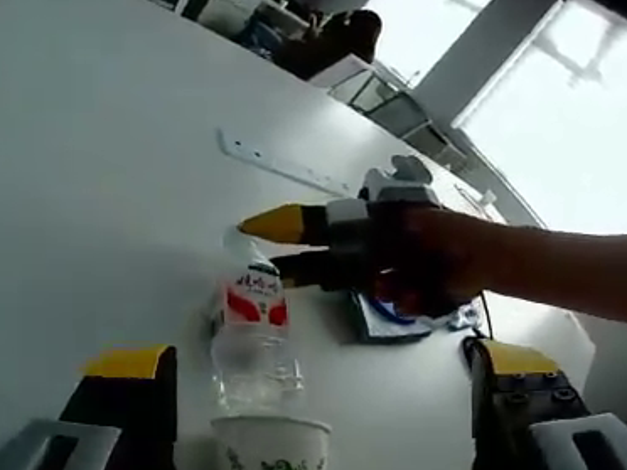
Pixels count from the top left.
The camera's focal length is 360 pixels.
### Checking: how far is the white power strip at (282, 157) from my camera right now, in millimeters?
About 569 mm from the camera.

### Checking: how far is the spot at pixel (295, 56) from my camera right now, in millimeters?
About 1790 mm from the camera.

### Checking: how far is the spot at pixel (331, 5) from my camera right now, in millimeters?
About 4343 mm from the camera.

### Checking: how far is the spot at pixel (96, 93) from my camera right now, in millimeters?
About 353 mm from the camera.

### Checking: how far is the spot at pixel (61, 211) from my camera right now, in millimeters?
About 233 mm from the camera.

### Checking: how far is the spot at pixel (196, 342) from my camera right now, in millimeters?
About 249 mm from the camera.

